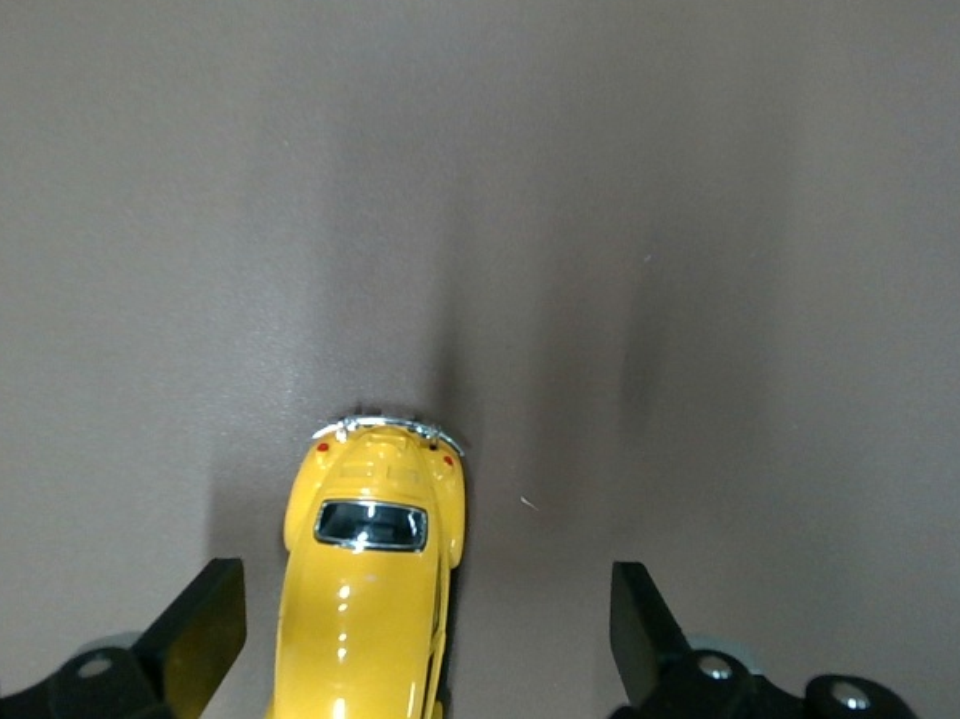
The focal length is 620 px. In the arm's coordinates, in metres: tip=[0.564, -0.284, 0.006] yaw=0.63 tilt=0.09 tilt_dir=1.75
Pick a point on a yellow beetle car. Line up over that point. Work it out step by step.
Yellow beetle car: at (374, 526)
Where the gripper would land: (430, 576)
Gap right in the image: about -0.012 m
Gap up in the image: about 0.019 m
Image right, in the arm's axes = (cos(yaw), sin(yaw)) = (cos(0.63), sin(0.63)) = (0.808, 0.589)
Image up, in the arm's axes = (-sin(yaw), cos(yaw)) = (-0.589, 0.808)
Move = gap right * image right + gap up * image up = -0.012 * (0.808, 0.589) + 0.019 * (-0.589, 0.808) = (-0.021, 0.008) m
New position = tip + move = (0.564, -0.284) + (-0.021, 0.008) = (0.543, -0.276) m
Distance to move = sqrt((-0.021)^2 + 0.008^2) = 0.022 m
Lined up to begin with (within 0.02 m)? 0.022 >= 0.02, so no
